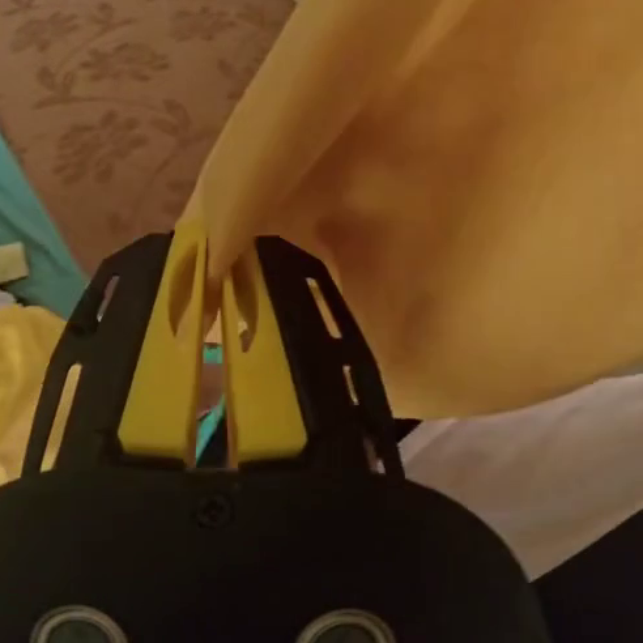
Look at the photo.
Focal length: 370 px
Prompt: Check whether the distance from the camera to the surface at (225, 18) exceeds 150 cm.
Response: no

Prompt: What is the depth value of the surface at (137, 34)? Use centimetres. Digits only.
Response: 75.9

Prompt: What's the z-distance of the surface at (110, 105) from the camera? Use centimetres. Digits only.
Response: 69.4

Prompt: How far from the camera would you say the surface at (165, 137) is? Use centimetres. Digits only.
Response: 73.8

